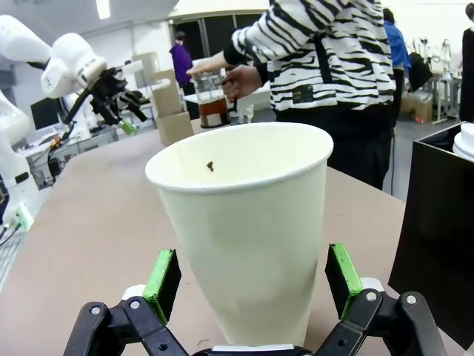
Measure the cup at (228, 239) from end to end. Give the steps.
Real size ≈ 12.5 cm
Edge pixels: (218, 323), (243, 125)
Size in pixels = sqrt((243 - 218)^2 + (323 - 125)^2) = 200 px
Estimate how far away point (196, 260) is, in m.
0.121
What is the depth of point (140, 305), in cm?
9.0
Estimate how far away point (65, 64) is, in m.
0.549
